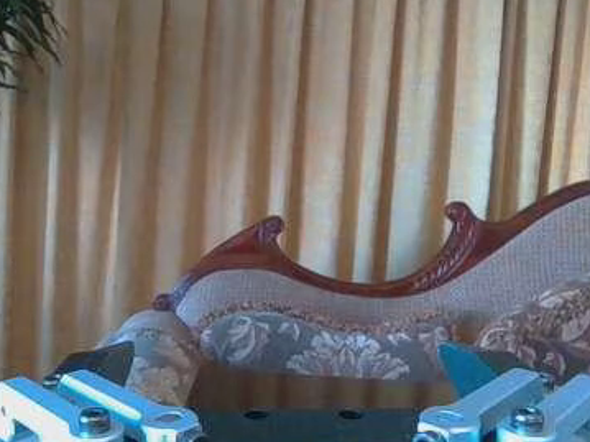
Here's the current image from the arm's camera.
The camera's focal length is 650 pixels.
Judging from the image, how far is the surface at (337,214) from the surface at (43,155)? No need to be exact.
approx. 4ft
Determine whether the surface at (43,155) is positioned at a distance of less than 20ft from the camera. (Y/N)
Y
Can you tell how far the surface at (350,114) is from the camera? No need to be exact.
approx. 8ft
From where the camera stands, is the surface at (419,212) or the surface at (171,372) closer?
the surface at (171,372)
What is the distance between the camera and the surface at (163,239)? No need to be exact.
approx. 8ft
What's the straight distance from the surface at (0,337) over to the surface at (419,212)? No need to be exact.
approx. 6ft
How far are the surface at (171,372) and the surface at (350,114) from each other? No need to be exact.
approx. 4ft
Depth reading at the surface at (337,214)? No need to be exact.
approx. 8ft
